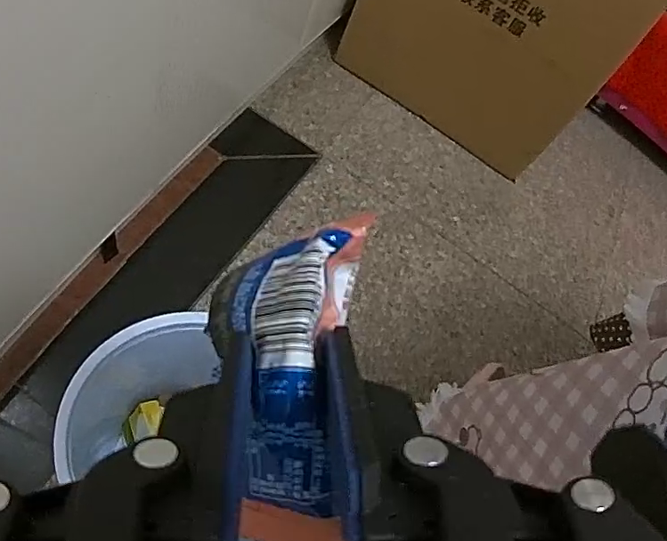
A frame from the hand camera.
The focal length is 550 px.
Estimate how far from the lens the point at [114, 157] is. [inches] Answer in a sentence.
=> From where the picture was taken, the point at [114, 157] is about 21.5 inches away.
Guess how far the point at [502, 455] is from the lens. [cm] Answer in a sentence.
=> The camera sees the point at [502, 455] at a depth of 42.7 centimeters.
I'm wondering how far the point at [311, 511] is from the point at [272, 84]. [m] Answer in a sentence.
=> The segment joining the point at [272, 84] and the point at [311, 511] has a length of 0.930 meters.
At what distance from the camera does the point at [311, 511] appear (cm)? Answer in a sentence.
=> Relative to the camera, the point at [311, 511] sits at a depth of 10.6 centimeters.
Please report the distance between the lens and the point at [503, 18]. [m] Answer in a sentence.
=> In camera coordinates, the point at [503, 18] has a depth of 0.778 meters.
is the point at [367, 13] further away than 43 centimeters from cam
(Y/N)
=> Y.
